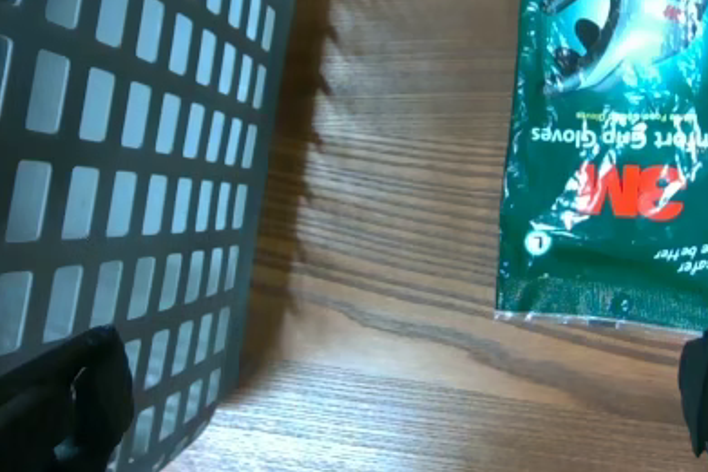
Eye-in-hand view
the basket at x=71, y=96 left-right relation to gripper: Left.
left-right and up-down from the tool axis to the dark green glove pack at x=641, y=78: 13.1 centimetres right, 3.8 centimetres down.
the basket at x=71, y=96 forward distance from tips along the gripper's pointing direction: 11.8 centimetres.
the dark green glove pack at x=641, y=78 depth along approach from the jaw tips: 25.1 centimetres.
